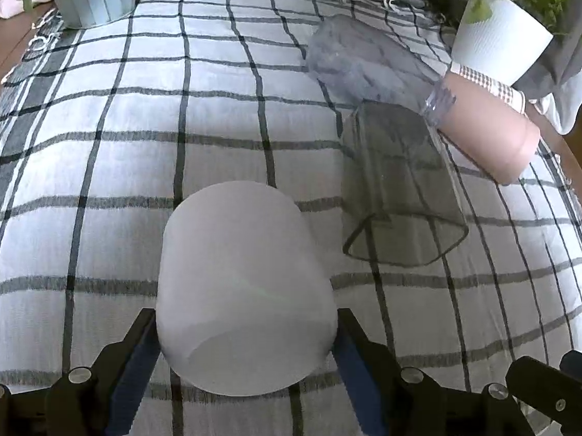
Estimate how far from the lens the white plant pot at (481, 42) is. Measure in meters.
0.294 m
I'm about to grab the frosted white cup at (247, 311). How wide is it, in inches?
2.2 in
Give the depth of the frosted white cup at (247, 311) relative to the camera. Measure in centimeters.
8.5 cm
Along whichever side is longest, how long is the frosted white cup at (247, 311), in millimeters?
78 mm
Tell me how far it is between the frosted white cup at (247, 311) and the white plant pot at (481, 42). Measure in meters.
0.492 m
